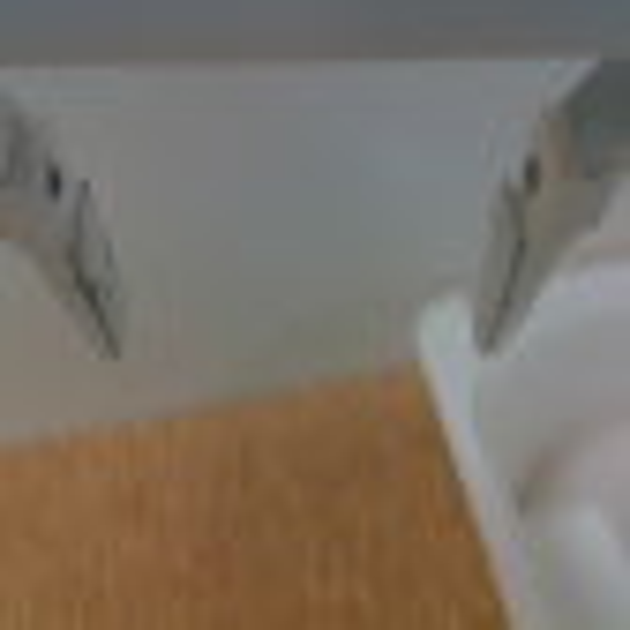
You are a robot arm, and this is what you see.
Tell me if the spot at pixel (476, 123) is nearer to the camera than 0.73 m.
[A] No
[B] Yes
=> B
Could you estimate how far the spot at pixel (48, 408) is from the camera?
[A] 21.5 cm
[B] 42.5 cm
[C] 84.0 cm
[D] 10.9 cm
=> B
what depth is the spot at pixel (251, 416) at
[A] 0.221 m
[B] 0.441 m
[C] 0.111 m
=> B
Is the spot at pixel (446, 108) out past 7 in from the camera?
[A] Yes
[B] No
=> A
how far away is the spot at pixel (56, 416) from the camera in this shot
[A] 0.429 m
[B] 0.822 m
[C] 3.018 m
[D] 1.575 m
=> A
